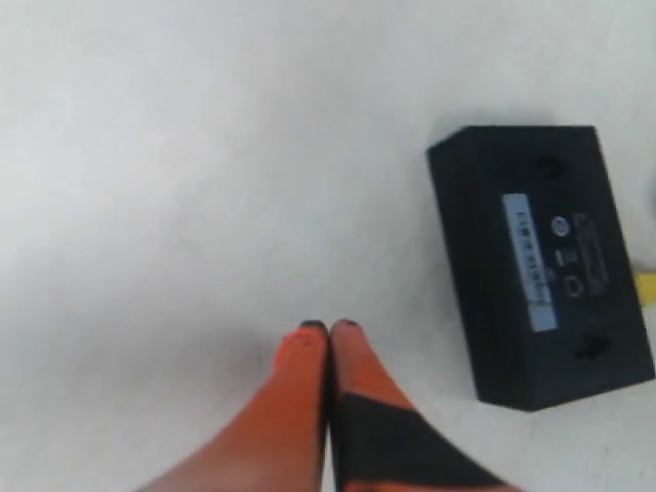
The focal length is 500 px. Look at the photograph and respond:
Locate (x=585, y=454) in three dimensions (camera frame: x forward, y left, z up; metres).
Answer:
(0.173, -0.088, -0.079)

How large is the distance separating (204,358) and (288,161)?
0.198 ft

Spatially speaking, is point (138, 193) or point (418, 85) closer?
point (138, 193)

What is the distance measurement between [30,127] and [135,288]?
4.7cm

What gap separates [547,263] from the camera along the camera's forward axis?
0.15 meters

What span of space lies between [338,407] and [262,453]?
0.03 m

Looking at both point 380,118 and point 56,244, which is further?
point 380,118

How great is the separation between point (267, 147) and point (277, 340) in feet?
0.18

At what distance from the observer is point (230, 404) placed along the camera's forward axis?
5.20 inches

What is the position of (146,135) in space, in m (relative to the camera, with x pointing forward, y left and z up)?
(0.135, 0.048, 0.023)

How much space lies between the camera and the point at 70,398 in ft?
0.39

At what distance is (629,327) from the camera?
155 millimetres

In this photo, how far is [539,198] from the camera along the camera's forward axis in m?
0.15

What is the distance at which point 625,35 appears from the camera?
0.22 m

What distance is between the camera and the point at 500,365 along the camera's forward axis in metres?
0.15

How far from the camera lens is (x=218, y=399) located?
5.17 inches

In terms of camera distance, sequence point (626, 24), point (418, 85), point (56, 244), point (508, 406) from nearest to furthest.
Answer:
1. point (56, 244)
2. point (508, 406)
3. point (418, 85)
4. point (626, 24)

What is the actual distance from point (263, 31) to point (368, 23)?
38mm

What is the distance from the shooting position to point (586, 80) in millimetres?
208

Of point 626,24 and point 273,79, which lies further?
point 626,24

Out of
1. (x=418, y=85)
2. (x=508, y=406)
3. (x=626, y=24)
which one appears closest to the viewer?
(x=508, y=406)

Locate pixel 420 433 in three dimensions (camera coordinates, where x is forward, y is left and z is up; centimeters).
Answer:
(7.4, -1.4, -3.1)

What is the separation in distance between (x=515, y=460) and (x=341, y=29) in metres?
0.15
